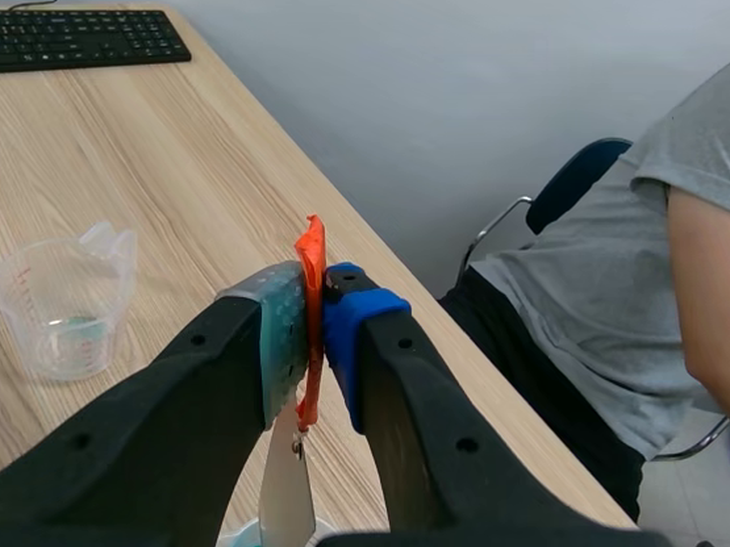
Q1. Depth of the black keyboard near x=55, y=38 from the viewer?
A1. 66.7 cm.

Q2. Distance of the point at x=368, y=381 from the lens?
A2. 9.8 cm.

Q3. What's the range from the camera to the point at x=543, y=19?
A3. 79.2 cm.

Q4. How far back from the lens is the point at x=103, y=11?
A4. 73.2 cm.

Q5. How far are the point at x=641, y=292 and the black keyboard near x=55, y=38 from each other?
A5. 85.4 cm.

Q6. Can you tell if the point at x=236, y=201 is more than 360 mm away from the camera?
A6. Yep.

